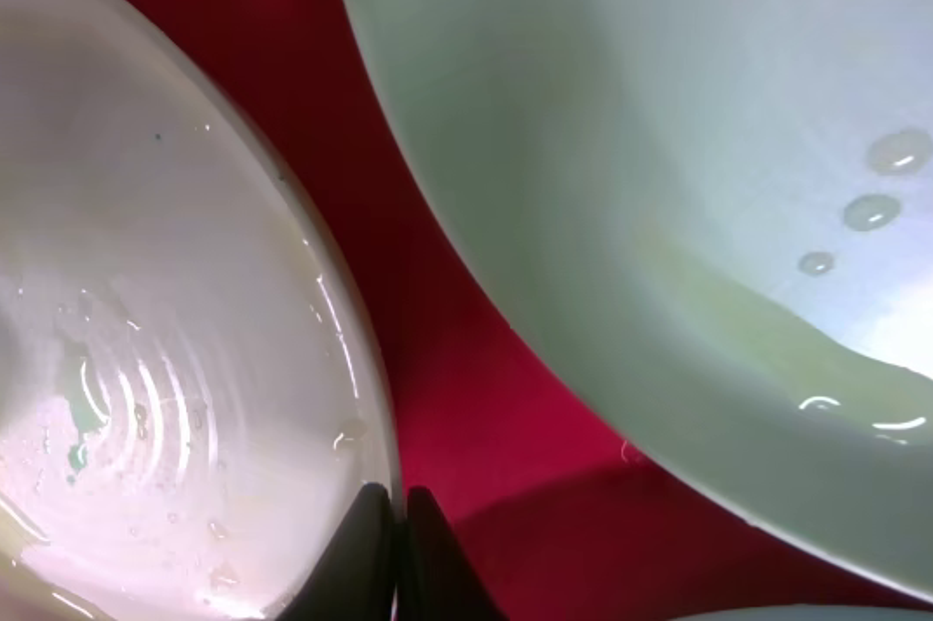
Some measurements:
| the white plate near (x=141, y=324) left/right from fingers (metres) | left 0.053 |
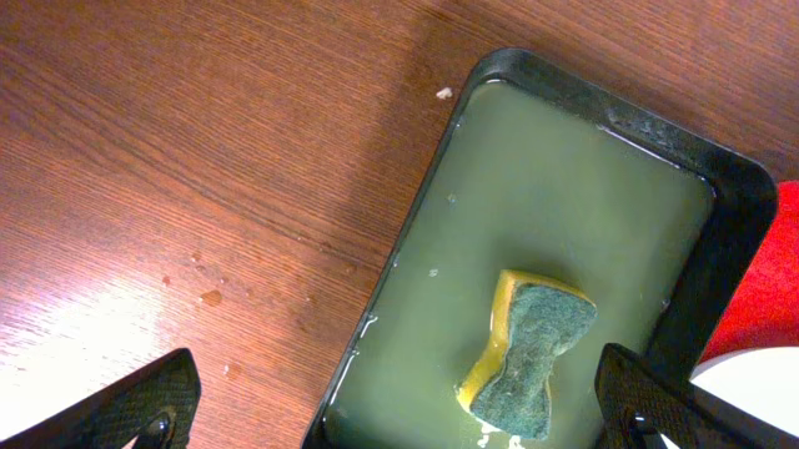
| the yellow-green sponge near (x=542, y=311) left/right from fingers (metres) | right 0.084 |
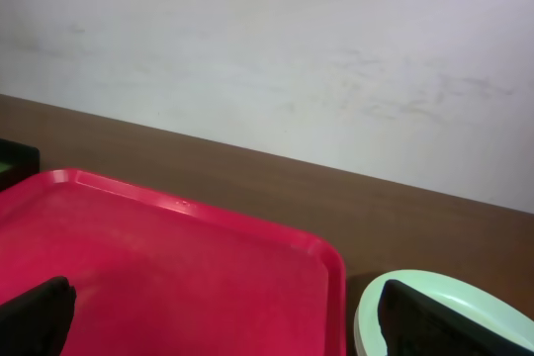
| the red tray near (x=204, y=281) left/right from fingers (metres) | left 0.022 |
